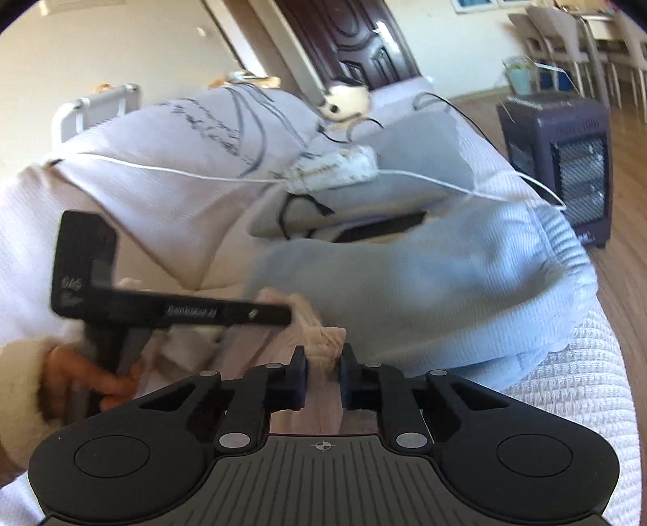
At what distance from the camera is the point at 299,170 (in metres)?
0.49

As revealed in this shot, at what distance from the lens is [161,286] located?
20.24 inches

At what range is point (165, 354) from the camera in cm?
30.0

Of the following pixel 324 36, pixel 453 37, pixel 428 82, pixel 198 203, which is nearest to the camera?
pixel 198 203

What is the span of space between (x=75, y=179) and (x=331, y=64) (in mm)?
3219

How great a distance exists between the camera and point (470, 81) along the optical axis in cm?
246.0

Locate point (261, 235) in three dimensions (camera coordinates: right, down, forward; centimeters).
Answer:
(-11.8, -7.1, 53.5)

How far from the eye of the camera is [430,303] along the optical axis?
193mm

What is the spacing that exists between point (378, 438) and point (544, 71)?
3326 millimetres

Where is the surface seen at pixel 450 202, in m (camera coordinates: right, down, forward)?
(0.165, -0.097, 0.366)

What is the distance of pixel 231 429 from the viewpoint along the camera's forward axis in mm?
59

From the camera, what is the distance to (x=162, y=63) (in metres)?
0.97

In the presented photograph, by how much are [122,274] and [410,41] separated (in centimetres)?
335.5

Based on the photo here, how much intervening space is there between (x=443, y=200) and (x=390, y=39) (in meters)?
3.21

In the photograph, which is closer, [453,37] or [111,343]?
[111,343]

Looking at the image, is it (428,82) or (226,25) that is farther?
(226,25)

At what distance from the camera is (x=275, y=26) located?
7.129ft
